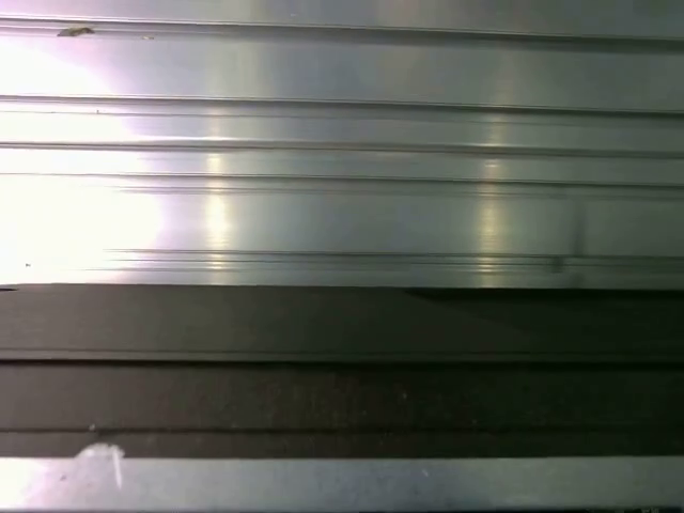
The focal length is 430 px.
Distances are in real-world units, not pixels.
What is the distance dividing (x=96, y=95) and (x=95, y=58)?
0.019m

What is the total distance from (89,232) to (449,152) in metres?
0.202

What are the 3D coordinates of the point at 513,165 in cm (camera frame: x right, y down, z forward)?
(9.6, -5.4, 23.3)

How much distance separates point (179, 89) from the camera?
8.73 inches

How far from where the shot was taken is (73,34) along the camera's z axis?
8.63 inches

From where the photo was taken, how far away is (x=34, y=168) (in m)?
0.223

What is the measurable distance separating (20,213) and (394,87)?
0.212 m

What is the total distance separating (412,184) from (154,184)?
0.140m

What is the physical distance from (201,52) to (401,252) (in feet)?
0.498

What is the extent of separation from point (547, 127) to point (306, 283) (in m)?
0.159

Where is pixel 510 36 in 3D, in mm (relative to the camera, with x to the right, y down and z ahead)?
(91, -121, 224)

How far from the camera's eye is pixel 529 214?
0.795 feet

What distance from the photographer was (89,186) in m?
0.226

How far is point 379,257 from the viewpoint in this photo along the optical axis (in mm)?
242

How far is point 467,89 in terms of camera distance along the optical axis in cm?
22.5

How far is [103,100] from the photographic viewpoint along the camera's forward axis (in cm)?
22.1

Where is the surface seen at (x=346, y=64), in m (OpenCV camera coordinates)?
(0.003, -0.105, 0.223)

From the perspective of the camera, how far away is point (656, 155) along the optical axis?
0.231 metres
